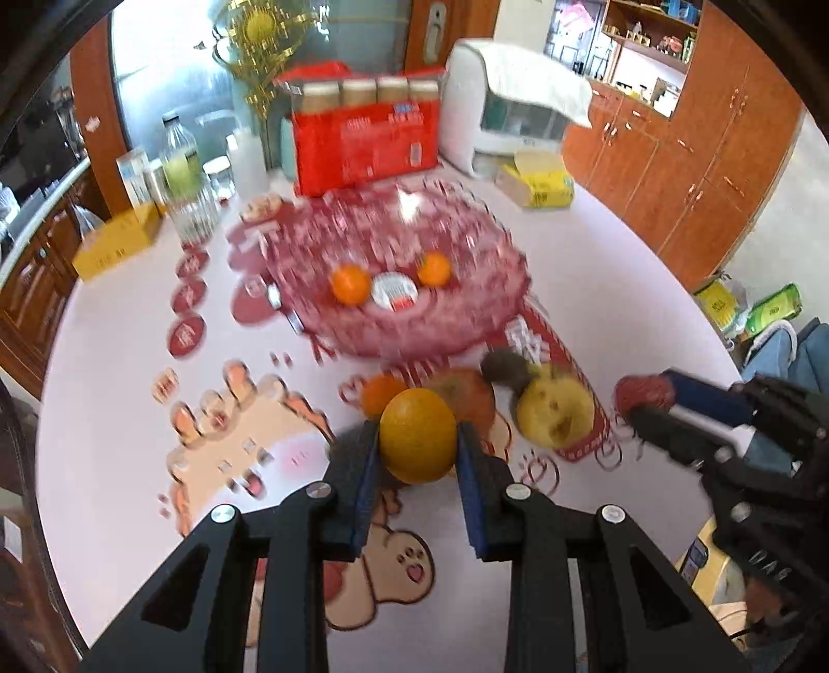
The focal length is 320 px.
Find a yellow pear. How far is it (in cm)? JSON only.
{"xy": [557, 420], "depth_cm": 24.2}
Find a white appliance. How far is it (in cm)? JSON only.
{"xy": [512, 111], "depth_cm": 45.0}
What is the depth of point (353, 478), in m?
0.087
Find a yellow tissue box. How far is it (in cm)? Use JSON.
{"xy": [542, 187], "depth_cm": 49.7}
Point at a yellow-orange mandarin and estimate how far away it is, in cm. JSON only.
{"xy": [417, 436], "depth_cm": 10.8}
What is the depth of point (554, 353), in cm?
34.7
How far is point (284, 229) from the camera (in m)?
0.317
